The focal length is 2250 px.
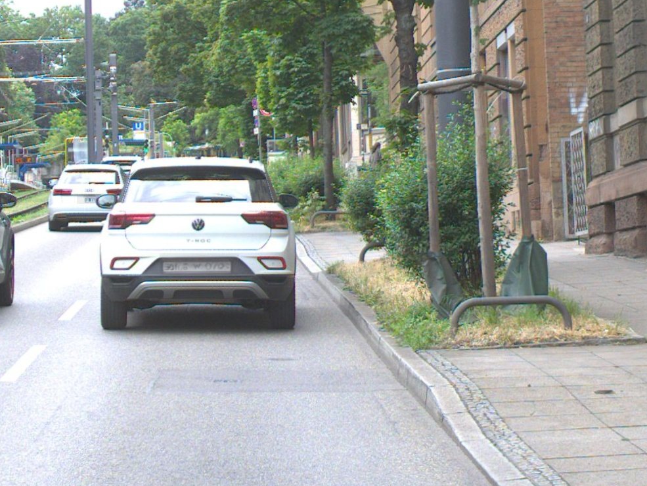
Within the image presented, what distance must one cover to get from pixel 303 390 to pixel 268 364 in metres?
2.02

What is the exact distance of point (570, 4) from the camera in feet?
115

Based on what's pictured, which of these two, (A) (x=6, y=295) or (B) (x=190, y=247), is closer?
(B) (x=190, y=247)

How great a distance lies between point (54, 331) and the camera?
2000 cm

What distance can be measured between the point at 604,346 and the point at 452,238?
7.66 ft

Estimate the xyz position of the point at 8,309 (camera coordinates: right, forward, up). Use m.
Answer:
(-3.19, 22.73, -0.67)

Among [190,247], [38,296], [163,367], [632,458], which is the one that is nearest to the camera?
[632,458]

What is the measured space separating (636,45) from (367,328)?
9.90 metres

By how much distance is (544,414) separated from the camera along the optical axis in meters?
12.8

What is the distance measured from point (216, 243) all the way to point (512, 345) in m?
3.80

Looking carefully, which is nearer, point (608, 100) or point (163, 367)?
point (163, 367)

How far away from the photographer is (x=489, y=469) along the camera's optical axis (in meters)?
11.3

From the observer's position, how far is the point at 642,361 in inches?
595

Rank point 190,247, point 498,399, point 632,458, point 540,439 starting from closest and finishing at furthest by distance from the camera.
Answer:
point 632,458 < point 540,439 < point 498,399 < point 190,247

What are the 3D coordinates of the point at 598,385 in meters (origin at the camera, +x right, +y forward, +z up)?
(1.67, 13.81, -0.86)

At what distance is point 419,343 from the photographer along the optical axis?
16740 millimetres

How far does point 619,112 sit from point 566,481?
64.5 feet

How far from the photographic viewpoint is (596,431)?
1205cm

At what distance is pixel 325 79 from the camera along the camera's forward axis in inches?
1913

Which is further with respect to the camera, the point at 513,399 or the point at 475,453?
the point at 513,399

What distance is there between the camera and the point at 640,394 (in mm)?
13319

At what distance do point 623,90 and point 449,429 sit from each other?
17.1 metres

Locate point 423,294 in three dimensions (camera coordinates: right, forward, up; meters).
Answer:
(0.96, 21.66, -0.49)
